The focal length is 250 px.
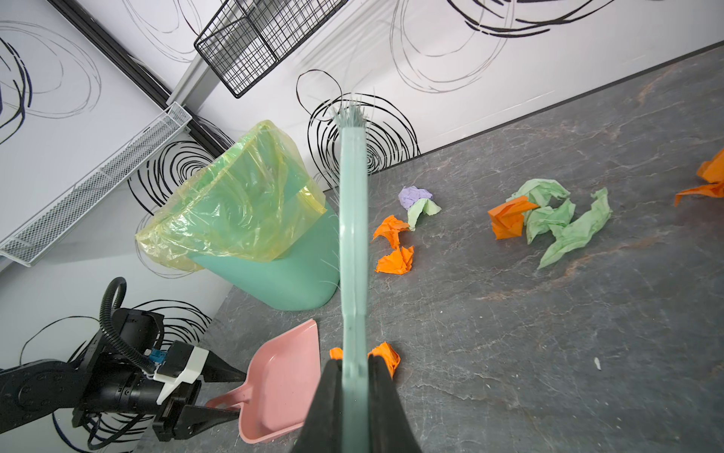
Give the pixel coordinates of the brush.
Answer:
[353,215]

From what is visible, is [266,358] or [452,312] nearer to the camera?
[452,312]

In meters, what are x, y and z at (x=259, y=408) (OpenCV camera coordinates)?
(-0.145, 0.266, 0.394)

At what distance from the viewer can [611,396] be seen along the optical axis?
198 millimetres

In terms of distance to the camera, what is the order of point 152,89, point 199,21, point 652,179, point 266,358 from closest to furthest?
1. point 652,179
2. point 266,358
3. point 199,21
4. point 152,89

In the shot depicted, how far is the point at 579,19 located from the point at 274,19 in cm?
49.8

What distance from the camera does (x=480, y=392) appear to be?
0.25m

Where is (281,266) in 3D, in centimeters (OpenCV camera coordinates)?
(-10.9, 5.8, 38.1)

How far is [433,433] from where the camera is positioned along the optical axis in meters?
0.25

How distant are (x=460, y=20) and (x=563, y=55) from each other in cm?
17.2

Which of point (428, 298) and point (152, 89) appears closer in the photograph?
point (428, 298)

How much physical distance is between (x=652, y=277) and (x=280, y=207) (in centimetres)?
40.1

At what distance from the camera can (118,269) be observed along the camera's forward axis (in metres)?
0.61

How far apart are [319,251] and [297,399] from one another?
0.674 feet

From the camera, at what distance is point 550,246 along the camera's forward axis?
281 mm

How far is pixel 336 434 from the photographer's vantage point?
0.205 feet

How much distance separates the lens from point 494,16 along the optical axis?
1.329 feet

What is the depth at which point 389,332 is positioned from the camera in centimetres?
34.8
